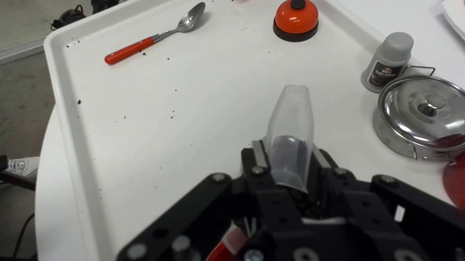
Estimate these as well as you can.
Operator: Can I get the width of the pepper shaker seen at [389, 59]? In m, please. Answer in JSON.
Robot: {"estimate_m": 0.041}
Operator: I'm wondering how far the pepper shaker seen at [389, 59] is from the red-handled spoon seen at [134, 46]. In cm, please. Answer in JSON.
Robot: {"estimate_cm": 37.2}
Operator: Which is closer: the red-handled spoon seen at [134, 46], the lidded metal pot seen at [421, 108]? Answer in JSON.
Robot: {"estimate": "lidded metal pot"}
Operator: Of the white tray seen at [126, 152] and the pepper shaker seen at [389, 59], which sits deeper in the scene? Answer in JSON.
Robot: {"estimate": "white tray"}
